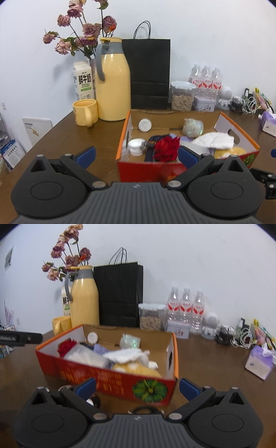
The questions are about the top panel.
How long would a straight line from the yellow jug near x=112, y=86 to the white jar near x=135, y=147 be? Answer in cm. 23.6
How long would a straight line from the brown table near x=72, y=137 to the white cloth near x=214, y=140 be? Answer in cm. 40.3
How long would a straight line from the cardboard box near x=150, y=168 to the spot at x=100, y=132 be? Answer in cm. 26.1
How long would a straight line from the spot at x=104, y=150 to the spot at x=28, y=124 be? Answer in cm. 103.7
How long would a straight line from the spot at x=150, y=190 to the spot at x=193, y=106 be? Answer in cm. 61.1
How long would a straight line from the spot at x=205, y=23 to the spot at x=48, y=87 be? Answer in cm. 105.3
